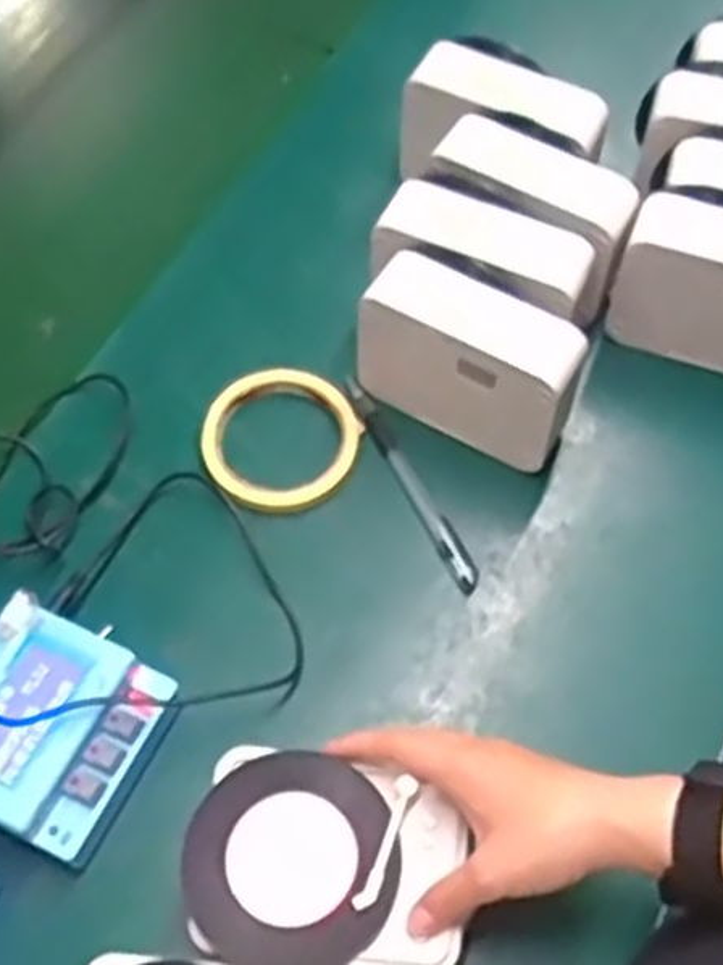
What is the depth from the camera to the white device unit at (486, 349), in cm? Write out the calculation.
Opposite edges: (358, 309), (571, 407)
Physical span across the view ≈ 13.8 cm
Span in the image = √((571 − 358)² + (407 − 309)²) = 234 px
Focal length ≈ 1150 px
Distance from the camera = focal length × physical span ÷ span in the image = 1150 × 13.8 ÷ 234 = 67.8 cm
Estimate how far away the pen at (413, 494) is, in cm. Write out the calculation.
Opposite edges: (347, 379), (474, 590)
Physical span across the view ≈ 14.8 cm
Span in the image = √((474 − 347)² + (590 − 379)²) = 246 px
Distance from the camera = focal length × physical span ÷ span in the image = 1150 × 14.8 ÷ 246 = 69.2 cm
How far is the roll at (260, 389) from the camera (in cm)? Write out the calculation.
Opposite edges: (198, 437), (362, 437)
Physical span across the view ≈ 9.9 cm
Span in the image = 362 − 198 = 164 px
Distance from the camera = focal length × physical span ÷ span in the image = 1150 × 9.9 ÷ 164 = 69.4 cm
